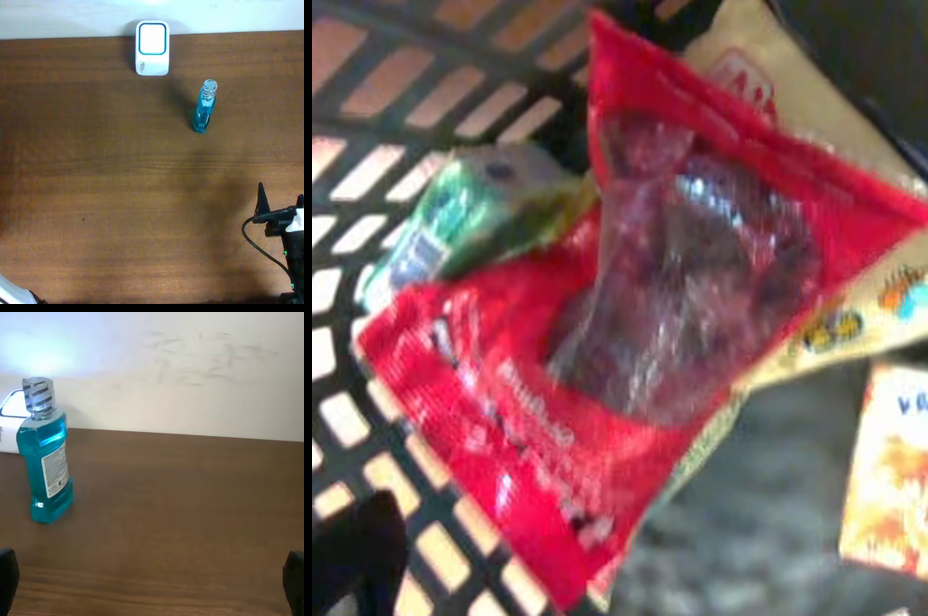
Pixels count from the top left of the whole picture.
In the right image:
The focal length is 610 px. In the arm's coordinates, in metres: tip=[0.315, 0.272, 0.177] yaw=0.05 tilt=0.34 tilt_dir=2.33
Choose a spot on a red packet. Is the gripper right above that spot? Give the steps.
Red packet: at (656, 321)
Where the gripper would land: (752, 371)
Offset right in the image ≈ -0.024 m
Offset up in the image ≈ 0.014 m
Image right, in the arm's axes = (cos(yaw), sin(yaw)) = (cos(0.05), sin(0.05)) = (0.999, 0.050)
Image up, in the arm's axes = (-sin(yaw), cos(yaw)) = (-0.050, 0.999)
Move = offset right · image right + offset up · image up = -0.024 · (0.999, 0.050) + 0.014 · (-0.050, 0.999) = (-0.025, 0.013) m
Goal = tip + move = (0.315, 0.272) + (-0.025, 0.013) = (0.290, 0.285) m
Distance to move = √((-0.025)² + 0.013²) = 0.028 m
Lined up (within 0.02 m)? 0.028 ≥ 0.02, so no
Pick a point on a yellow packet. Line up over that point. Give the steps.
Yellow packet: at (917, 267)
Where the gripper would land: (752, 371)
Offset right in the image ≈ 0.043 m
Offset up in the image ≈ 0.028 m
Image right, in the arm's axes = (cos(yaw), sin(yaw)) = (cos(0.05), sin(0.05)) = (0.999, 0.050)
Image up, in the arm's axes = (-sin(yaw), cos(yaw)) = (-0.050, 0.999)
Move = offset right · image right + offset up · image up = 0.043 · (0.999, 0.050) + 0.028 · (-0.050, 0.999) = (0.042, 0.030) m
Goal = tip + move = (0.315, 0.272) + (0.042, 0.030) = (0.357, 0.302) m
Distance to move = √(0.042² + 0.030²) = 0.052 m
Lined up before the move (within 0.02 m)? 0.052 ≥ 0.02, so no
